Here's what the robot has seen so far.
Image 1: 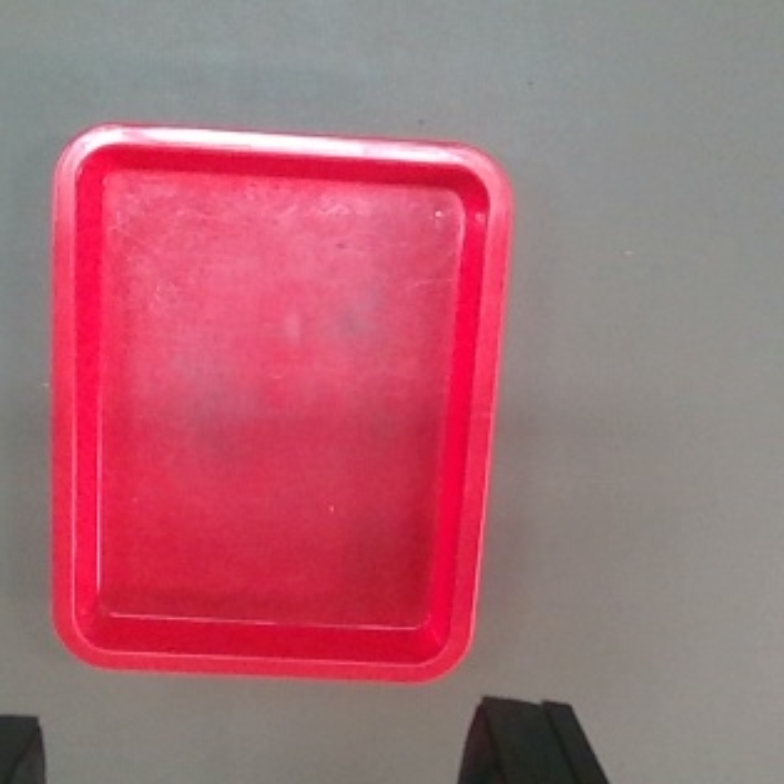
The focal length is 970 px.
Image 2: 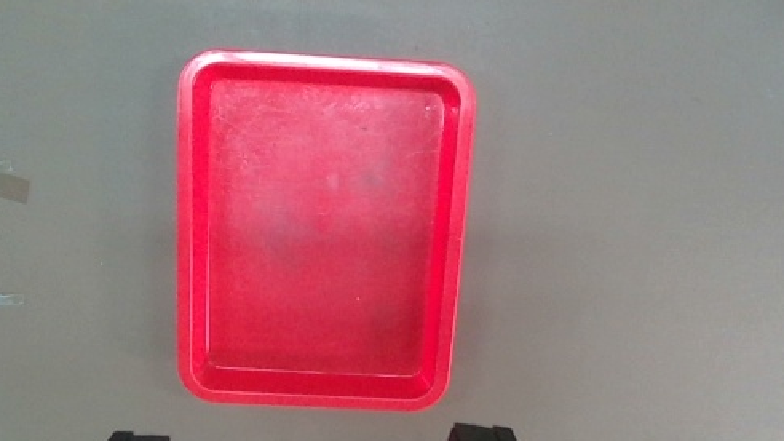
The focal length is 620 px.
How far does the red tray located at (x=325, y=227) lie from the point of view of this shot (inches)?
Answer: 23.5
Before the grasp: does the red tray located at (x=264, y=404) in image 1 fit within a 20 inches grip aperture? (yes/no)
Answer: yes
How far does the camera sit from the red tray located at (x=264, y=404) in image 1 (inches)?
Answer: 23.8
